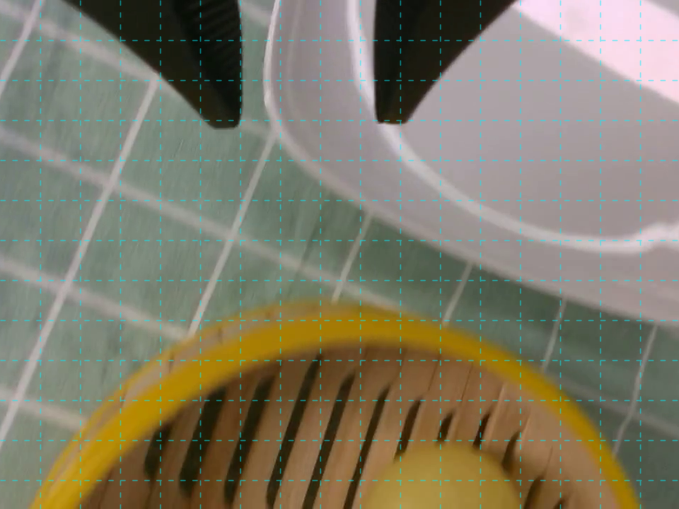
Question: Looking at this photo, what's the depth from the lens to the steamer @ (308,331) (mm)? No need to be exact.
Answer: 191 millimeters, roughly.

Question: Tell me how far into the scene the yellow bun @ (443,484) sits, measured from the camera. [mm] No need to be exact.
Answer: Roughly 225 millimeters from the viewpoint.

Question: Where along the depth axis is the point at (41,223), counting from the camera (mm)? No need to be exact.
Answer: Looks like 246 millimeters.

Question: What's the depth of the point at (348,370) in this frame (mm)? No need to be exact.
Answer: Roughly 247 millimeters from the viewpoint.

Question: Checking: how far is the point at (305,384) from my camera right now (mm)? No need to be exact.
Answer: 246 millimeters or so.

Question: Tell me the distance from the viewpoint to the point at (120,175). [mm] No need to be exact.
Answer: It's about 253 millimeters away.

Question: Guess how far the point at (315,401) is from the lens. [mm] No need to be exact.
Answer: About 245 millimeters.

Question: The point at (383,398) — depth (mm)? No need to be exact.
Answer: Roughly 254 millimeters from the viewpoint.

